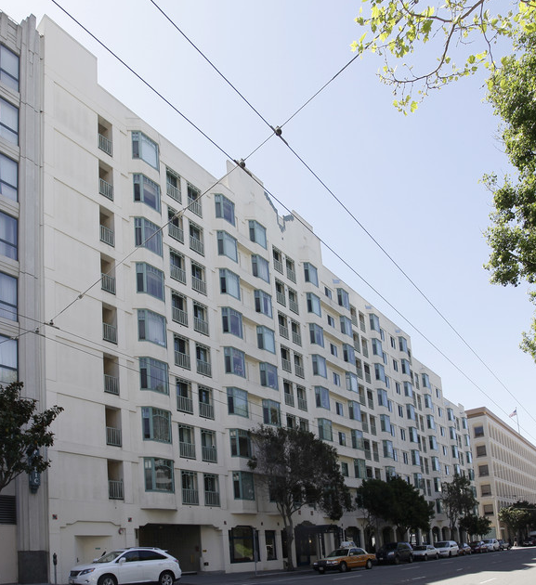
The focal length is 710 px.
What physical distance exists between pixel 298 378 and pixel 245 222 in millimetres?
12589

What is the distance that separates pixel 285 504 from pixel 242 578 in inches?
385

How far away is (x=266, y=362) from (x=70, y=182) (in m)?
19.8

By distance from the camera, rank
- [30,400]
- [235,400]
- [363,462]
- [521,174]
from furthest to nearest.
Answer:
[363,462]
[235,400]
[30,400]
[521,174]

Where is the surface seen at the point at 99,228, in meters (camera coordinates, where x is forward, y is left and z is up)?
(35.98, 8.47, 3.20)

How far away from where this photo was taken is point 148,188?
39831 mm

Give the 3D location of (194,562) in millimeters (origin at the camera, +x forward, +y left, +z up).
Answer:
(39320, 4071, -14966)

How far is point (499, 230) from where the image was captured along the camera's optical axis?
65.0ft

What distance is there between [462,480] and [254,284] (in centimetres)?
3997

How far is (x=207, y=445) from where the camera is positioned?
41.3m

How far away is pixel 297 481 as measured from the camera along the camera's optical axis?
136 ft

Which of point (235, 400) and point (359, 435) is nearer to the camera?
point (235, 400)

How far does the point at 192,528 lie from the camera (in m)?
39.7

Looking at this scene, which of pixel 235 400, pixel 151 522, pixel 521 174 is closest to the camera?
pixel 521 174

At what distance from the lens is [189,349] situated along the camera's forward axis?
135 ft

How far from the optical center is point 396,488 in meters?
57.5

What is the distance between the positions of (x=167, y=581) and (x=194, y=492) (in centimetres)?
1445

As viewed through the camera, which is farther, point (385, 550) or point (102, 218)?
point (385, 550)

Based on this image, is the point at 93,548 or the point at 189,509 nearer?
the point at 93,548

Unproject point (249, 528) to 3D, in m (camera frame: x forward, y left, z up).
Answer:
(43.27, 1.13, -14.40)

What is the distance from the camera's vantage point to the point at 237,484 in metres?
42.3

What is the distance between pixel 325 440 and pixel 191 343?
18.0m

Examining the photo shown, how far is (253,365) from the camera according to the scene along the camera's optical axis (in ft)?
157
